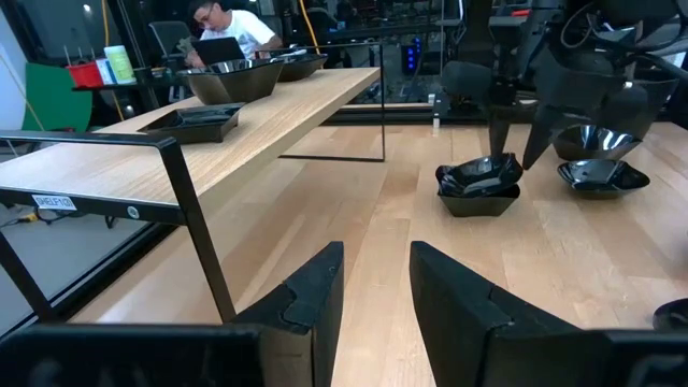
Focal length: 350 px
Which is nearest the camera out of the surface at <516, 217> and the surface at <287, 112>?
=> surface at <287, 112>
Judging by depth only, is the surface at <283, 361> nearer to the viewer than the surface at <172, 156>?
=> yes
How big is the depth gap between the surface at <398, 158> and the surface at <316, 244>? I need it in cm.
=> 19.7
Work out how far the surface at <260, 224> is from the camera's viewpoint. I need it in cm.
=> 42.9
Now find how far the surface at <516, 217> is from the surface at <316, 244>. I need it in cm.
=> 22.4
Q: distance between the surface at <398, 158> and the surface at <172, 156>? I need it in cm.
=> 44.8
Work out how far the surface at <283, 361> is from the surface at <260, 224>. I need it in cm.
=> 40.3
